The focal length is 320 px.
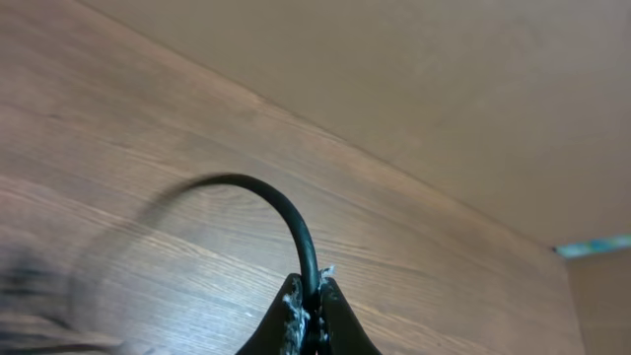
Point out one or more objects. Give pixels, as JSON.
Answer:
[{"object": "black cable strand", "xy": [308, 258]}]

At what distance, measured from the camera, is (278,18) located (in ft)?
1.95

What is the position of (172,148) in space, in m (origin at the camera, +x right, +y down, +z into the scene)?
(-0.274, -0.056, 0.606)

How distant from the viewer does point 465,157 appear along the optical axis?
78.9cm

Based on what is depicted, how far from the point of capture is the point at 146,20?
656mm

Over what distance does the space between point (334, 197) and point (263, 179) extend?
17.0 cm

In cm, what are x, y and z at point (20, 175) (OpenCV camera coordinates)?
(-44.8, -0.5, 47.9)

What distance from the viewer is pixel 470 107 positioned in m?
0.67

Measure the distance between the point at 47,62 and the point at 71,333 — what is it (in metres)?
0.46

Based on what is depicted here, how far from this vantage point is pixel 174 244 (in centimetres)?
53.7

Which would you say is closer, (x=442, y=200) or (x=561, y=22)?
(x=561, y=22)

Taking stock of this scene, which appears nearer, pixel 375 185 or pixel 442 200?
pixel 375 185

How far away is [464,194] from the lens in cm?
91.2

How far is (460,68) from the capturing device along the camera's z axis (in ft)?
1.97

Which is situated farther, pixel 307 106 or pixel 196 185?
pixel 307 106

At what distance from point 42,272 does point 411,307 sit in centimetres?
66.5

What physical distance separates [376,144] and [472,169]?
25.7 cm

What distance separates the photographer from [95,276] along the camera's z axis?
1.540 ft
